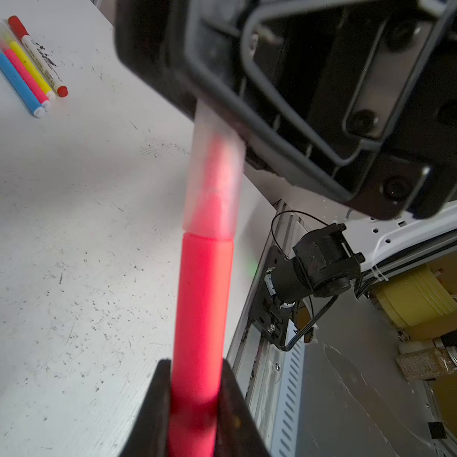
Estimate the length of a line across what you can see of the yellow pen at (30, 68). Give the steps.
Real size: about 12.6 cm
Edge pixels: (2, 29), (54, 99)
Size in the image = sqrt((54 - 2)^2 + (99 - 29)^2) = 87 px
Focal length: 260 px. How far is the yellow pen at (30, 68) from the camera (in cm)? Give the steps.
Depth = focal length * real size / size in the image = 260 * 12.6 / 87 = 37.7 cm
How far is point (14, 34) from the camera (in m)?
0.405
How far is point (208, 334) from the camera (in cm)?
7.0
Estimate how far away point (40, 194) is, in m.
0.295
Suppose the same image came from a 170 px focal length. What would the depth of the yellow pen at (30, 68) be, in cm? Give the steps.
Depth = focal length * real size / size in the image = 170 * 12.6 / 87 = 24.6 cm
